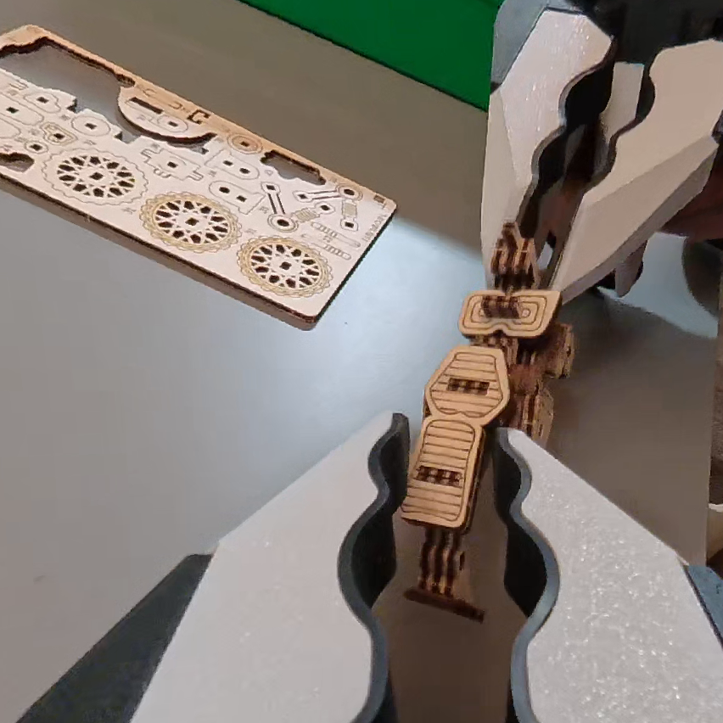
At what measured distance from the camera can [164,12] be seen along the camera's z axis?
387 millimetres

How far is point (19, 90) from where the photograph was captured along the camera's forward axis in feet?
1.00

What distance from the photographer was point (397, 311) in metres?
0.27

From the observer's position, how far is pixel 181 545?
0.18m

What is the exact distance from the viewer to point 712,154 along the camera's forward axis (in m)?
0.18
